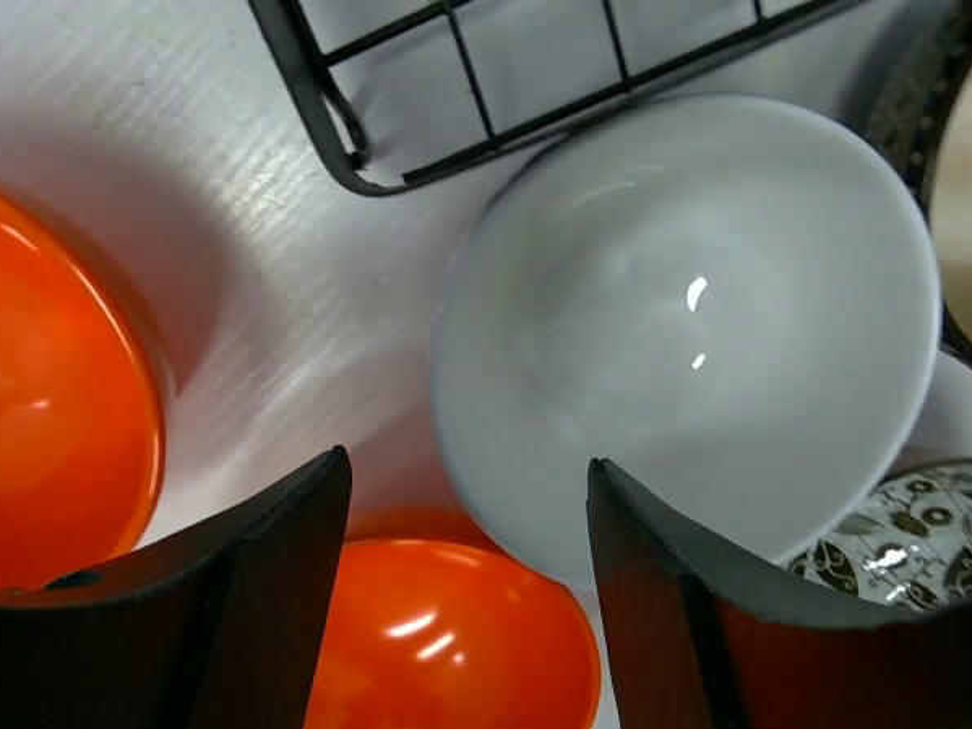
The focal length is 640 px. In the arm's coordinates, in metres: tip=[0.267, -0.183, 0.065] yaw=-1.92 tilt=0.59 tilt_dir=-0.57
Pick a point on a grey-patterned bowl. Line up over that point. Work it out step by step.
Grey-patterned bowl: pixel (928, 539)
Where the gripper would land: (467, 469)
Gap right in the image ≈ 0.172 m
Gap up in the image ≈ -0.058 m
Image right, in the arm's axes = (cos(yaw), sin(yaw)) = (cos(-1.92), sin(-1.92)) = (-0.342, -0.940)
Image up, in the arm's axes = (-sin(yaw), cos(yaw)) = (0.940, -0.342)
Move = gap right × image right + gap up × image up = 0.172 × (-0.342, -0.940) + (-0.058) × (0.940, -0.342) = (-0.113, -0.142) m
Goal = tip + move = (0.267, -0.183) + (-0.113, -0.142) = (0.154, -0.325) m
Distance to move = √((-0.113)² + (-0.142)²) = 0.181 m
Already lined up (within 0.02 m)? 0.181 ≥ 0.02, so no
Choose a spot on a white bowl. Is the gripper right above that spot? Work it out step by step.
White bowl: pixel (695, 301)
Where the gripper would land: (467, 469)
Gap right in the image ≈ 0.078 m
Gap up in the image ≈ 0.029 m
Image right, in the arm's axes = (cos(yaw), sin(yaw)) = (cos(-1.92), sin(-1.92)) = (-0.342, -0.940)
Image up, in the arm's axes = (-sin(yaw), cos(yaw)) = (0.940, -0.342)
Move = gap right × image right + gap up × image up = 0.078 × (-0.342, -0.940) + 0.029 × (0.940, -0.342) = (0.001, -0.083) m
Goal = tip + move = (0.267, -0.183) + (0.001, -0.083) = (0.268, -0.266) m
Distance to move = √(0.001² + (-0.083)²) = 0.083 m
Lined up (within 0.02 m)? 0.083 ≥ 0.02, so no
